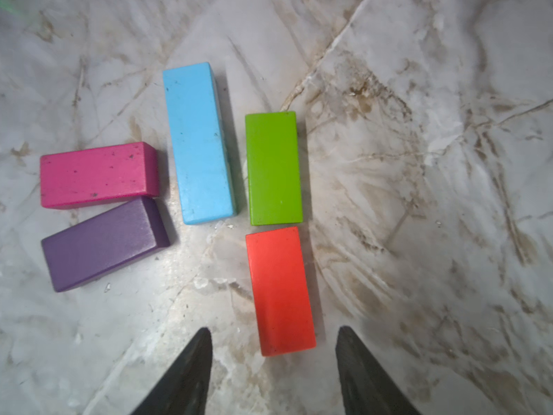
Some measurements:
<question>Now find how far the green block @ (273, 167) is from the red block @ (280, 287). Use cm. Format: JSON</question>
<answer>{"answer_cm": 6.2}</answer>
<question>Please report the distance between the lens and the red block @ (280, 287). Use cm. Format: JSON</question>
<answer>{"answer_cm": 12.6}</answer>
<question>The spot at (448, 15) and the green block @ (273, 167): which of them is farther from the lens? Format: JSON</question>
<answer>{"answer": "spot at (448, 15)"}</answer>
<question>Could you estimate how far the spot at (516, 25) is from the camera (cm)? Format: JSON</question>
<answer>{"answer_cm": 15.4}</answer>
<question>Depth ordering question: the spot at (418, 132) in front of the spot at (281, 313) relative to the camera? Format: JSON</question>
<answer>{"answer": false}</answer>
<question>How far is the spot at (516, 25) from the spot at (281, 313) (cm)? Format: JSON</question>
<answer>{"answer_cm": 22.7}</answer>
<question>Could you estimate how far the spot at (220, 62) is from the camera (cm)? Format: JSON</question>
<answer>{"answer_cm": 15.2}</answer>
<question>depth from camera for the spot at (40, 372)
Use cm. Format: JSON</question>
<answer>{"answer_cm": 13.6}</answer>
